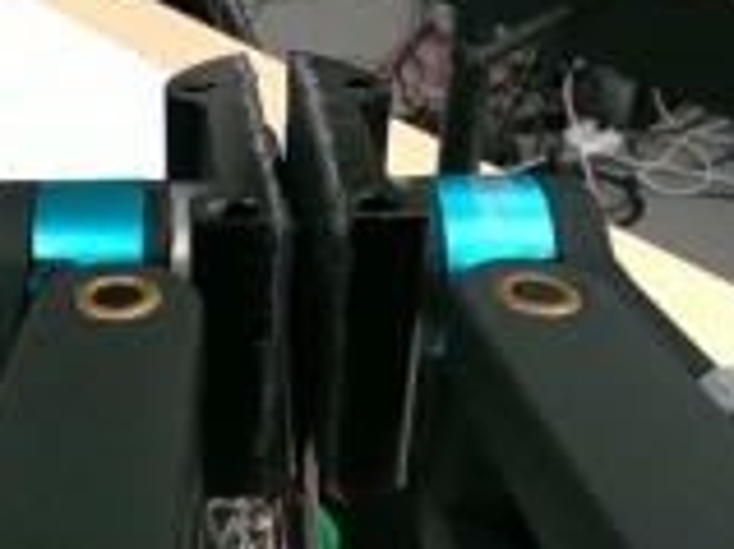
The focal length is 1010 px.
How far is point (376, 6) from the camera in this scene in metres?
2.122

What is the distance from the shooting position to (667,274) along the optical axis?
0.465 m

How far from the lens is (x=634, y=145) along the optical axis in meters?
1.716

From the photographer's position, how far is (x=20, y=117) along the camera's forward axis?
517 mm

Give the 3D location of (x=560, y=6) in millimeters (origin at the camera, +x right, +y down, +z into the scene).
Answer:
(41, -59, 226)

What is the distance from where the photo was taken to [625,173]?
5.399 feet

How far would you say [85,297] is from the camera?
7.0 cm

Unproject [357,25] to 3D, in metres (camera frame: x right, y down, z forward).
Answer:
(-0.022, -0.515, 2.064)

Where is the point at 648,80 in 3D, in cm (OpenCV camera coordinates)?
(5.8, -4.1, 22.2)

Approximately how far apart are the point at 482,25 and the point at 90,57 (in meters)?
0.372

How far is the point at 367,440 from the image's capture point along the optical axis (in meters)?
0.089

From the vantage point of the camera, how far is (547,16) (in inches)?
8.57

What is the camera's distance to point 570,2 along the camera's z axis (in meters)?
0.226

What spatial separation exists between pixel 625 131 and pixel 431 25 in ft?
1.506
